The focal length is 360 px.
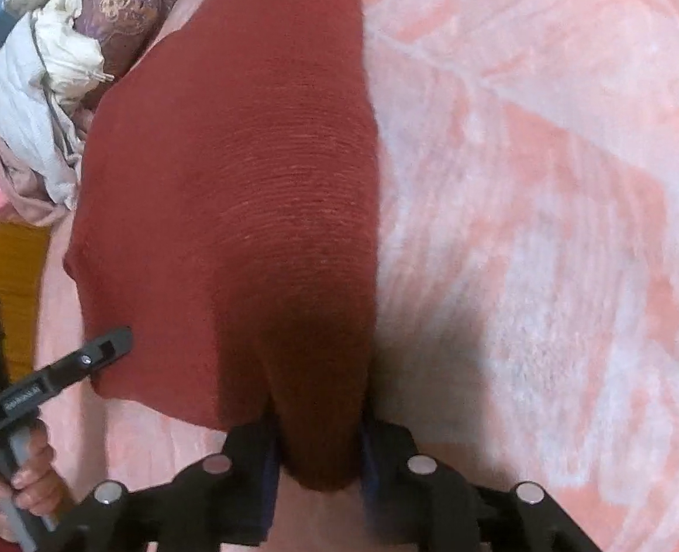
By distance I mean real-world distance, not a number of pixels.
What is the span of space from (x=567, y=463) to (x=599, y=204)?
0.243ft

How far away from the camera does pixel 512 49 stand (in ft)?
0.35

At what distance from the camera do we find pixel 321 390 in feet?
0.31

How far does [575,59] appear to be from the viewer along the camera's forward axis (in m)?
0.09

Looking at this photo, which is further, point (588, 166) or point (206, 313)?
point (206, 313)

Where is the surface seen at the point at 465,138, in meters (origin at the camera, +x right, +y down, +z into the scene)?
(0.044, -0.048, 0.113)

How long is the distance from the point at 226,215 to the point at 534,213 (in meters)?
0.10

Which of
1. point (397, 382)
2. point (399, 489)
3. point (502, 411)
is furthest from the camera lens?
point (397, 382)

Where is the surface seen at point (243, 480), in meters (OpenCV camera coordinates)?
(-0.022, 0.047, 0.070)

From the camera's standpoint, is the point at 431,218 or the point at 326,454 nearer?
the point at 326,454

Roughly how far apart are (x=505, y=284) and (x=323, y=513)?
0.11 m

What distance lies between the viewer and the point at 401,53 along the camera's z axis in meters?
0.14

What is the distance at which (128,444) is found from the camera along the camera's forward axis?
0.24 metres

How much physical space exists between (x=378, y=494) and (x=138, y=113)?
0.23 metres

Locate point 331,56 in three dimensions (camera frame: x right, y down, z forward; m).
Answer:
(-0.002, -0.077, 0.108)

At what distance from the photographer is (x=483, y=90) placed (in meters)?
0.11

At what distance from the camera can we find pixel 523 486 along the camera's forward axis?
6.5cm

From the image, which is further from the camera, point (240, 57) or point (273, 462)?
point (240, 57)

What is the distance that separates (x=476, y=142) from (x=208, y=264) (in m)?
0.10

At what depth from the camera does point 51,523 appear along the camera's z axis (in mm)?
153

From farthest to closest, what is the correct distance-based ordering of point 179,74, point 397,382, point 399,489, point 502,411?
1. point 179,74
2. point 397,382
3. point 502,411
4. point 399,489

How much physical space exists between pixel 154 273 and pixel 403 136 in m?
0.12

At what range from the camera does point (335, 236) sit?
0.330ft
